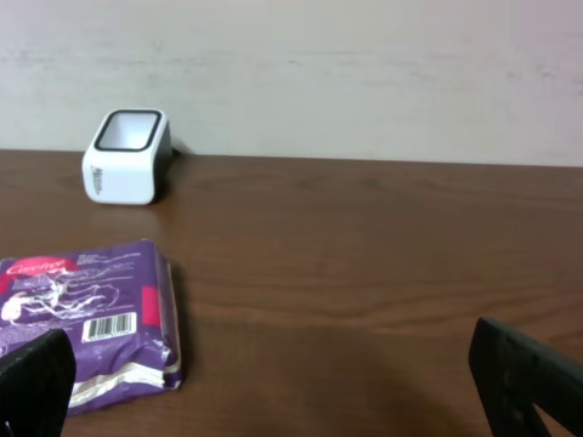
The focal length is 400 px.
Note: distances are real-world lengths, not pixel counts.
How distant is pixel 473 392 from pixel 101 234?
37.6cm

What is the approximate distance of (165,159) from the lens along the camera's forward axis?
20.44 inches

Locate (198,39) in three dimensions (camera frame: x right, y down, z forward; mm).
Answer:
(-127, -244, 526)

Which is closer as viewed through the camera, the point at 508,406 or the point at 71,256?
the point at 508,406

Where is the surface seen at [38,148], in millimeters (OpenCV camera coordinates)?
(-417, -115, 616)

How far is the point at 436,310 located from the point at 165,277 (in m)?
0.226

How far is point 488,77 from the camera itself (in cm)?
54.3

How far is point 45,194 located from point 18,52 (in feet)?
0.749

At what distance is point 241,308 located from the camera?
1.092 feet

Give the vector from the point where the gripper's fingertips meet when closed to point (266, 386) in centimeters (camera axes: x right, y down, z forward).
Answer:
(-1.1, 8.2, 17.6)

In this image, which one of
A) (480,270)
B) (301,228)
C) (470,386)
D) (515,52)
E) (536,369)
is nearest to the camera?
(536,369)

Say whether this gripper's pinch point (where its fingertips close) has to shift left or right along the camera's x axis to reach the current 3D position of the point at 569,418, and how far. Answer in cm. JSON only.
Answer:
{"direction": "right", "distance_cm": 5.4}

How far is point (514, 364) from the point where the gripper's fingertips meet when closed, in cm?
5.4

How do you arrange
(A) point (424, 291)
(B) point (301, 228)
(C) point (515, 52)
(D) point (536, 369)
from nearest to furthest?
(D) point (536, 369) < (A) point (424, 291) < (B) point (301, 228) < (C) point (515, 52)

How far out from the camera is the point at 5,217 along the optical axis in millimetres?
442

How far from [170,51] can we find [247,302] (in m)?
0.385

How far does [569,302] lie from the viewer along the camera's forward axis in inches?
14.00

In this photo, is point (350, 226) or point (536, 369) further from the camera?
point (350, 226)

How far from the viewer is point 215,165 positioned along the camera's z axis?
0.581m

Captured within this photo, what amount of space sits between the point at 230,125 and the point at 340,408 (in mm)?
440

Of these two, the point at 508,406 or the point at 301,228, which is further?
the point at 301,228

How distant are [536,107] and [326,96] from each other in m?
0.288

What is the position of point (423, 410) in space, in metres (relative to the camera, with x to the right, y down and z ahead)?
(0.085, 0.125, 0.262)

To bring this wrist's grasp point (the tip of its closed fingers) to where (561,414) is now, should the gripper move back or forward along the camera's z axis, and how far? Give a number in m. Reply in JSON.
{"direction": "back", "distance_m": 0.023}

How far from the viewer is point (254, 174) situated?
559 mm

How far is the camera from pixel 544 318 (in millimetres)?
338

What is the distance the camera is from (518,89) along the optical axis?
1.805 feet
